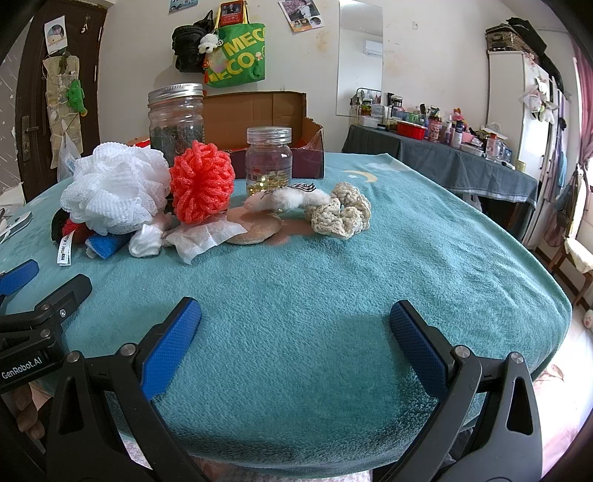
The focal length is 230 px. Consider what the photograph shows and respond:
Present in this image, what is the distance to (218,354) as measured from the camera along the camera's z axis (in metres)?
0.088

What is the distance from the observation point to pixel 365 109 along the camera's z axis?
121.1 cm

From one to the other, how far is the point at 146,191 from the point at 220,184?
2.26 inches

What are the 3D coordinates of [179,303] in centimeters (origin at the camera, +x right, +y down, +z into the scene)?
(-5.5, 3.2, 9.6)

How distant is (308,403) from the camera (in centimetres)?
7.0

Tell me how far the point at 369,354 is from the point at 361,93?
149.7 centimetres

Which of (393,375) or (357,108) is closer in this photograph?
(393,375)

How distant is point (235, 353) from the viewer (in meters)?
0.089

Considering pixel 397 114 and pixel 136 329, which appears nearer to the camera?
pixel 136 329

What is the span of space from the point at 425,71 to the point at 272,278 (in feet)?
5.775

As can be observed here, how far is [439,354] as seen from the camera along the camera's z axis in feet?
0.198

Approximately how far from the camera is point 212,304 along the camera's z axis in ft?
0.373

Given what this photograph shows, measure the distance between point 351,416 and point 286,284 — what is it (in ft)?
0.267

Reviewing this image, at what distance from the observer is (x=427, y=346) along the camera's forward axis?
68 mm

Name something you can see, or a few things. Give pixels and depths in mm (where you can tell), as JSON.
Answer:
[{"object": "small jar", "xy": [268, 159], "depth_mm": 190}, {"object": "white mesh puff", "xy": [115, 192]}, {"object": "beige crochet scrunchie", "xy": [343, 215], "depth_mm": 163}, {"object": "large glass jar", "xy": [176, 118]}, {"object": "red knit puff", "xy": [202, 183], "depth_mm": 141}, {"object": "cardboard box", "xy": [259, 111], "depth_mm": 477}]

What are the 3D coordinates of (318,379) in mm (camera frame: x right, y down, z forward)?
(10, 58, 80)

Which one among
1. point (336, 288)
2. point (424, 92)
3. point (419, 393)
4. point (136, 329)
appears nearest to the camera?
point (419, 393)

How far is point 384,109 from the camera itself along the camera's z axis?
1129mm
